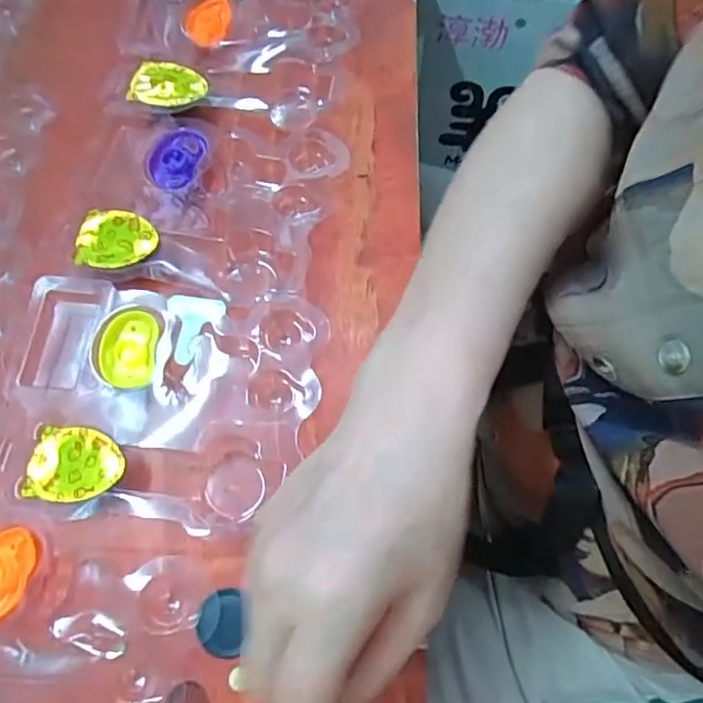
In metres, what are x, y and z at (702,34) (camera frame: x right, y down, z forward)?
(0.132, -0.119, 0.220)

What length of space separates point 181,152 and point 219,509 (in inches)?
9.37

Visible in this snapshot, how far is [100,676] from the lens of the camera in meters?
0.289

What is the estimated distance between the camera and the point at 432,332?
0.808 feet

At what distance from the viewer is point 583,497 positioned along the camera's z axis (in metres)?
0.326

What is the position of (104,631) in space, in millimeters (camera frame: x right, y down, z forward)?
(-125, 142, 296)

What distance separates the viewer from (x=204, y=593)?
0.990ft

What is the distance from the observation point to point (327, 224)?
0.374 metres

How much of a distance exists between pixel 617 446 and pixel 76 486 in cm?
26.6

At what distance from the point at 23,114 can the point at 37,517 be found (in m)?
0.282

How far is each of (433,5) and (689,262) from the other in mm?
436

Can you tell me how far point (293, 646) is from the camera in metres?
0.196

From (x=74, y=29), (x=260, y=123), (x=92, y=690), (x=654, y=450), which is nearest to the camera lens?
(x=654, y=450)

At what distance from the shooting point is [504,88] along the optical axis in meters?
0.607

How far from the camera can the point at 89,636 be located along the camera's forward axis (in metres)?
0.291

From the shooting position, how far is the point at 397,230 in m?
0.382

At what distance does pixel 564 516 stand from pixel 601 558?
0.029 m

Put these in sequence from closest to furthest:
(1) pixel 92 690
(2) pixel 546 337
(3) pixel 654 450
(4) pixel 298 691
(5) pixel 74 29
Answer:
(4) pixel 298 691
(3) pixel 654 450
(1) pixel 92 690
(2) pixel 546 337
(5) pixel 74 29

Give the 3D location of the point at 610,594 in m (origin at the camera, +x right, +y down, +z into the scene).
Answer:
(0.147, 0.138, 0.332)

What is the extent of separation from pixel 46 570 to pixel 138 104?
0.303 m

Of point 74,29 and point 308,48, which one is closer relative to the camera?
point 308,48

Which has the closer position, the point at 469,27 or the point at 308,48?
the point at 308,48

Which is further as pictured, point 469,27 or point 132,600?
point 469,27
